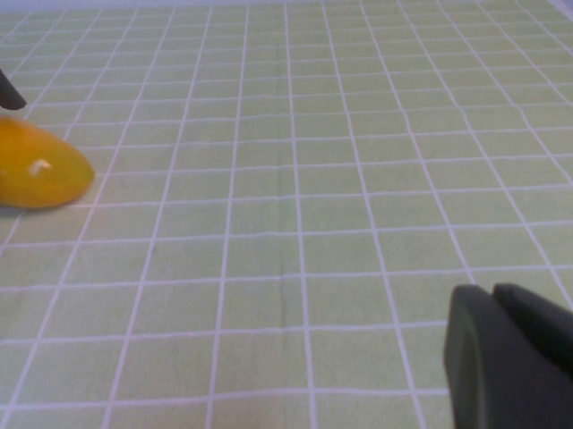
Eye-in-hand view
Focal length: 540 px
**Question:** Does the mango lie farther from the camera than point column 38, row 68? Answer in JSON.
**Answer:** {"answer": false}

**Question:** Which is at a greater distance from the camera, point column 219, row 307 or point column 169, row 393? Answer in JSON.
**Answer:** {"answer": "point column 219, row 307"}

